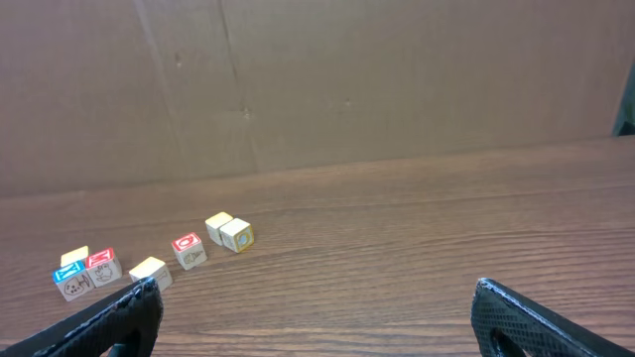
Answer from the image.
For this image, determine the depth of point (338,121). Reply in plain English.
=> Estimated at 607 millimeters.
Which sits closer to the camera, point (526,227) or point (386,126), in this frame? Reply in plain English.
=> Point (526,227) is closest.
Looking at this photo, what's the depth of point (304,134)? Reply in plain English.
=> About 622 millimeters.
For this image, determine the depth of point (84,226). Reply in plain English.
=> Around 549 millimeters.
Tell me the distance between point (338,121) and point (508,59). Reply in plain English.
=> Roughly 306 millimeters.
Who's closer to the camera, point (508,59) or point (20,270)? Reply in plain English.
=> Going with point (20,270).
